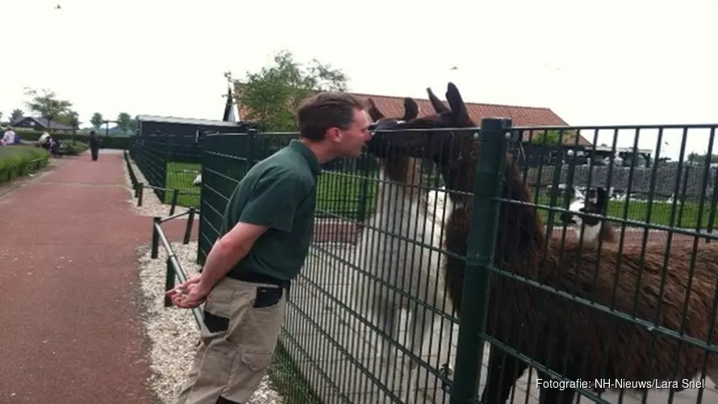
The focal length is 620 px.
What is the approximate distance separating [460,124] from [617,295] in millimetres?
1262

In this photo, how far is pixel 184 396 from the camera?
10.0ft

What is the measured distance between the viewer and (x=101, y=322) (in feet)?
22.4

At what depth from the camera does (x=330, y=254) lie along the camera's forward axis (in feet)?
14.1

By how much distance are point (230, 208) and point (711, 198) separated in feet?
6.76

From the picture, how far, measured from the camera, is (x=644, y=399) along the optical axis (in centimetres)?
193

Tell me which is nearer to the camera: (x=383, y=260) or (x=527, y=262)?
(x=527, y=262)

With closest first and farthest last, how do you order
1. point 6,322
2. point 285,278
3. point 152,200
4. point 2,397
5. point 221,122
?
1. point 285,278
2. point 2,397
3. point 6,322
4. point 152,200
5. point 221,122

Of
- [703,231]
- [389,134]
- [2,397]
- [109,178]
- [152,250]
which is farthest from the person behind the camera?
[109,178]

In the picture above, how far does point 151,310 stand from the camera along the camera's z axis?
7434 millimetres

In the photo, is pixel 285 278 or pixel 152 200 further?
pixel 152 200

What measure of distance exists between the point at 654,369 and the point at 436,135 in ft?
4.95

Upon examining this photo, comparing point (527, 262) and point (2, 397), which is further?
point (2, 397)

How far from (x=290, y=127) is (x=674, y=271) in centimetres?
3837

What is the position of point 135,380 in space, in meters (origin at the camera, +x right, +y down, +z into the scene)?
(-1.92, 1.54, 5.36)

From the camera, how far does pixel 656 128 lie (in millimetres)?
1861

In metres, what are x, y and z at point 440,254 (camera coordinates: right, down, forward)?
(0.40, 0.25, 3.01)

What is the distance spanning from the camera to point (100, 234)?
1245cm

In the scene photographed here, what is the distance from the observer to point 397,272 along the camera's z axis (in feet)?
11.0

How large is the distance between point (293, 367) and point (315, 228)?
4.24ft

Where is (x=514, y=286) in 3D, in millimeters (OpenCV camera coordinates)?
(666, 362, 2672)

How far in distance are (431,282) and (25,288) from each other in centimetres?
661

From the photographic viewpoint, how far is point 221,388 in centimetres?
292
